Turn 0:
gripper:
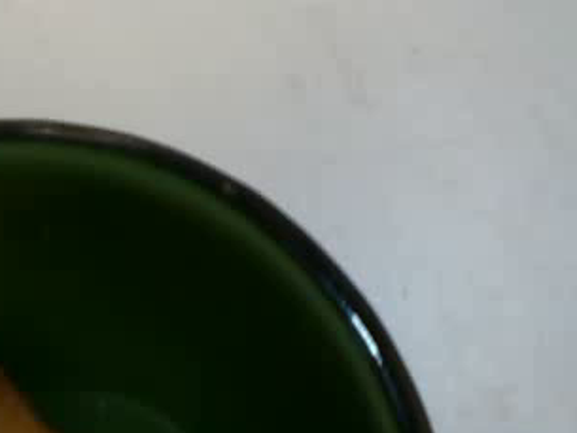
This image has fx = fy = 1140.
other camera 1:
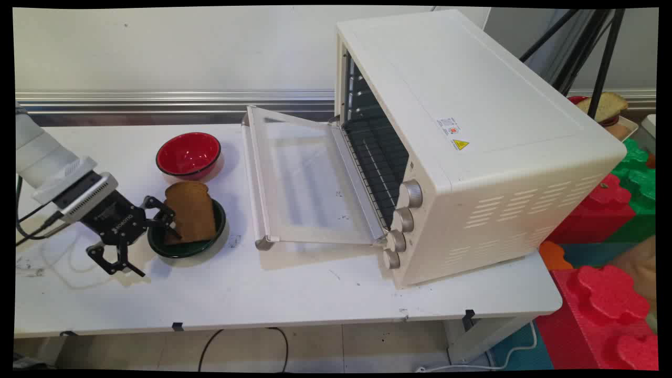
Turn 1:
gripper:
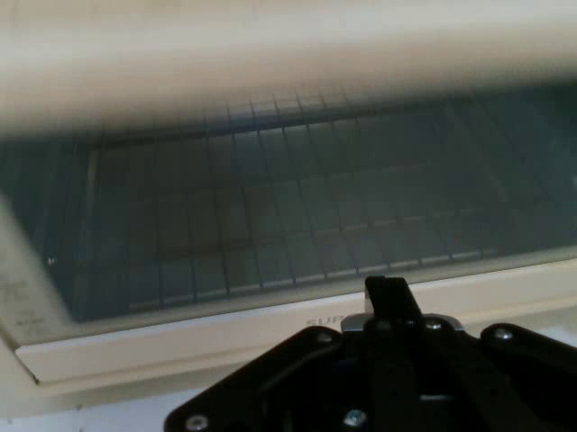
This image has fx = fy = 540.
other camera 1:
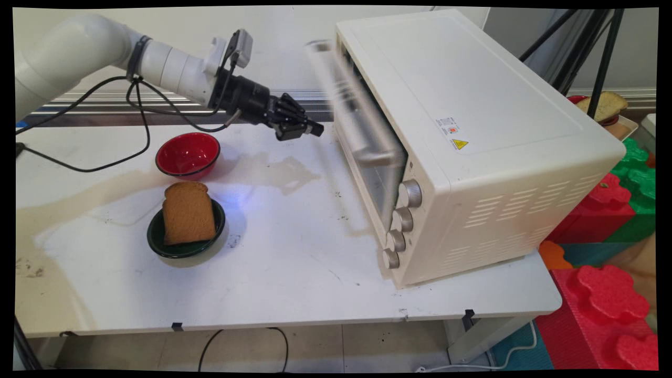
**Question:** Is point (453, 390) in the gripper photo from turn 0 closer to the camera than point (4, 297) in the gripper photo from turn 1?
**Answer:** yes

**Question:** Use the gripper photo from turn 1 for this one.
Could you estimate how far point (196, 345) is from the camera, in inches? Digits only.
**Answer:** 14.0

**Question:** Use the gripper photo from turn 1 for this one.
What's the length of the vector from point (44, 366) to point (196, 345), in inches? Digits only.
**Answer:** 3.6

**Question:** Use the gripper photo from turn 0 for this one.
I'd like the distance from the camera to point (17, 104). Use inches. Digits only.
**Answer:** 10.5

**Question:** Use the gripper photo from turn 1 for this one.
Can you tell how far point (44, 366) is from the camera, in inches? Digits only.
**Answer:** 13.1

